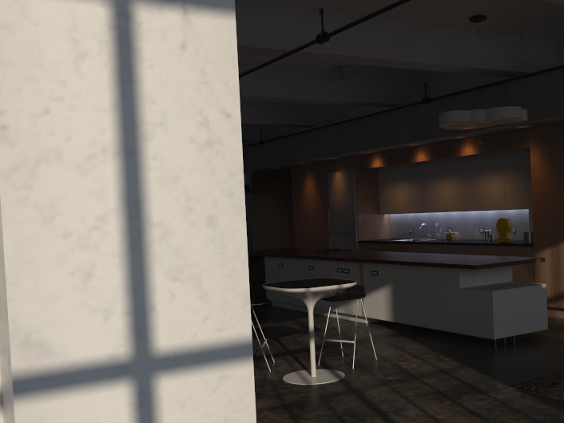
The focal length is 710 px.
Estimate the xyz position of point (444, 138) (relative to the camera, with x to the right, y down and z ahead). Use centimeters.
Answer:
(256, -115, 1105)

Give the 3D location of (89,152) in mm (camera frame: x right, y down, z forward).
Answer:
(-306, -93, 1162)

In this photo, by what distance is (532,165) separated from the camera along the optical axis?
32.5 ft

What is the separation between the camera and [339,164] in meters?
14.3

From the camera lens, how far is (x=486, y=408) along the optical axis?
5.56 metres

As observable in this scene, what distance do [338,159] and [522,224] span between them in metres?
4.44

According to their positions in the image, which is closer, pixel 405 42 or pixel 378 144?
pixel 405 42

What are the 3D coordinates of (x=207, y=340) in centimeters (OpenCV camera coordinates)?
(-13, 23, 125)

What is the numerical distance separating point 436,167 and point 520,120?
13.3 feet

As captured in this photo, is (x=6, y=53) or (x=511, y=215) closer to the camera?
(x=6, y=53)

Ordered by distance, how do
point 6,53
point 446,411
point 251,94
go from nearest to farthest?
point 6,53
point 446,411
point 251,94

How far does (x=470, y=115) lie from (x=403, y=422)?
4.35 m

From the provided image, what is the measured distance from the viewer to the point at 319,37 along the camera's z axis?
22.7ft

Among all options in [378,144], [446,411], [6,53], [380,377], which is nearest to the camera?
[6,53]

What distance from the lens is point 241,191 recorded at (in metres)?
1.29

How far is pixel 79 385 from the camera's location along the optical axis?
1143 mm

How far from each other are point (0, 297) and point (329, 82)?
35.5 feet

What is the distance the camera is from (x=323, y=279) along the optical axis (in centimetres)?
731

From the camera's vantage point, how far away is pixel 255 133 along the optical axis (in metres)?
17.5

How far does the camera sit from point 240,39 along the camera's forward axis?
303 inches

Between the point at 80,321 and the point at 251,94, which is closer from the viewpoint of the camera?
the point at 80,321

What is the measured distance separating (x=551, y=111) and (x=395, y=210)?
502 cm

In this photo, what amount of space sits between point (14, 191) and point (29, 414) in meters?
0.34
